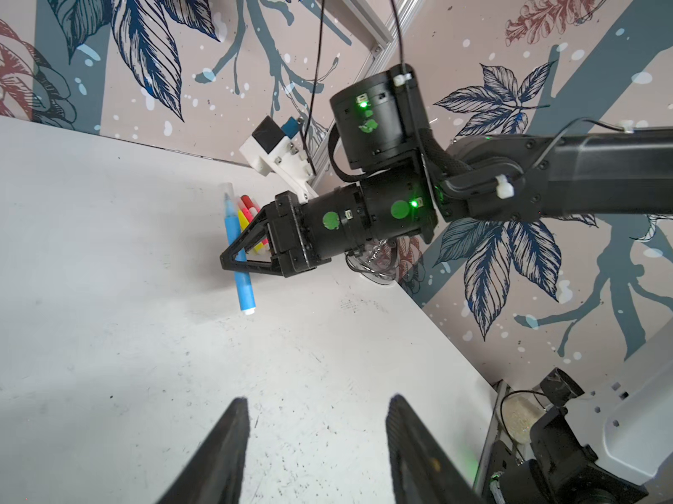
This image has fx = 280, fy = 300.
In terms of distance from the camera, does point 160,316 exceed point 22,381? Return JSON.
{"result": true}
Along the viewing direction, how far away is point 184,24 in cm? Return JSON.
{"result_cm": 47.2}
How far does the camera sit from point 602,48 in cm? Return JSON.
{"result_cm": 53.0}
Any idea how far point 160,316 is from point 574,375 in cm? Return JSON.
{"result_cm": 73.8}
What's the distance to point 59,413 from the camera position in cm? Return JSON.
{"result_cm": 19.8}
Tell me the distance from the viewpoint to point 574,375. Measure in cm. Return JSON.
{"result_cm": 59.7}
